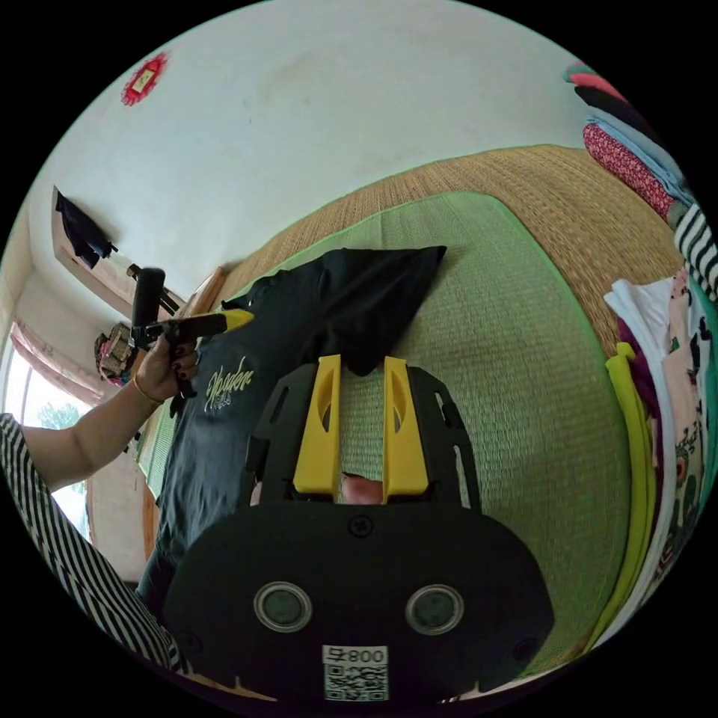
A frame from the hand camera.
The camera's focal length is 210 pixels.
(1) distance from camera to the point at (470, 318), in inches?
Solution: 10.5 inches
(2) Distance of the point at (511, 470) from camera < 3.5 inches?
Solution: no
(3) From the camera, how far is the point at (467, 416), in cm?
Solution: 21.8 centimetres
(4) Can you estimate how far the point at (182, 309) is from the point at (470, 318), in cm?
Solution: 198.0 centimetres
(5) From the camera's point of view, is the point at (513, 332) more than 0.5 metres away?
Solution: no
